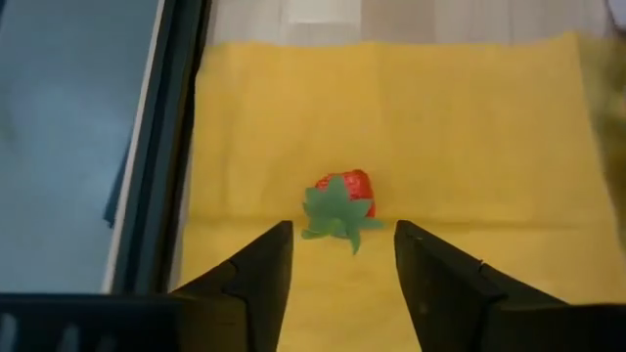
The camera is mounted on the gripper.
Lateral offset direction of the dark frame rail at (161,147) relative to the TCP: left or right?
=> left
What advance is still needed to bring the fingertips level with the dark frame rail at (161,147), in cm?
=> ~7.6 cm
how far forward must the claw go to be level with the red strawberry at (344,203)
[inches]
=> ~1.7 in
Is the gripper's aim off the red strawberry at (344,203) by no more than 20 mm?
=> yes
